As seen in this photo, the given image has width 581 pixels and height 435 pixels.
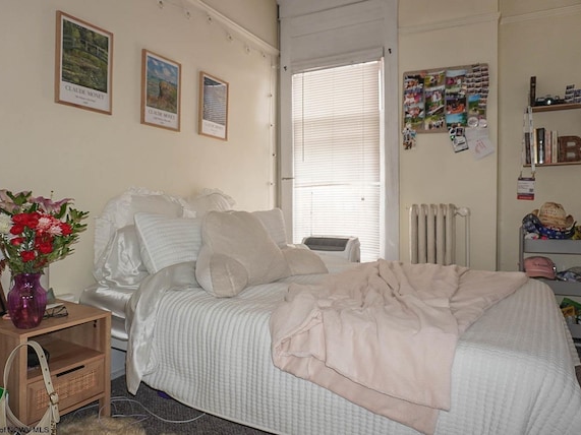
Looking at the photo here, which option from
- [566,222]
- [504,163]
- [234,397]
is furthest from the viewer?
[504,163]

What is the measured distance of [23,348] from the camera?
4.90 ft

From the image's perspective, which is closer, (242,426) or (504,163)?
(242,426)

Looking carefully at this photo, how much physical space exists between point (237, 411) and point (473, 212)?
2565mm

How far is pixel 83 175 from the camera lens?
7.40 feet

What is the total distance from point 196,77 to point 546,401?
9.07ft

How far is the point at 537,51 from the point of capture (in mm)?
3384

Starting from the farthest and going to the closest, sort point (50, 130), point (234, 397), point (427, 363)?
1. point (50, 130)
2. point (234, 397)
3. point (427, 363)

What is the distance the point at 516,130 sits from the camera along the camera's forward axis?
3.45 metres

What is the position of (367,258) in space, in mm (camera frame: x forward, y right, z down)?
(3779, 688, 367)

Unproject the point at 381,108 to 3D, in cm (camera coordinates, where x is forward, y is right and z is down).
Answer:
(368, 78, -95)

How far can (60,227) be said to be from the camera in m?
1.58

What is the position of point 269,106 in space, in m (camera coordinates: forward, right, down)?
(3.97, -0.20, -1.04)

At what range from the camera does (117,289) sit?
2.13 meters

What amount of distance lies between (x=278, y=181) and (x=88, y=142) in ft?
6.81

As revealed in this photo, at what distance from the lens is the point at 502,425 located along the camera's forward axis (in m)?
1.19

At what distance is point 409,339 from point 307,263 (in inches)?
47.6

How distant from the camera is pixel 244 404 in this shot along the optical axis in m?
1.58

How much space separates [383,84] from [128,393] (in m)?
3.02

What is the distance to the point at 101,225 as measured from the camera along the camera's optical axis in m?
2.29

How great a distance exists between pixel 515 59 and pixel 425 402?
321 centimetres

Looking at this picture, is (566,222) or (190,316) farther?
(566,222)
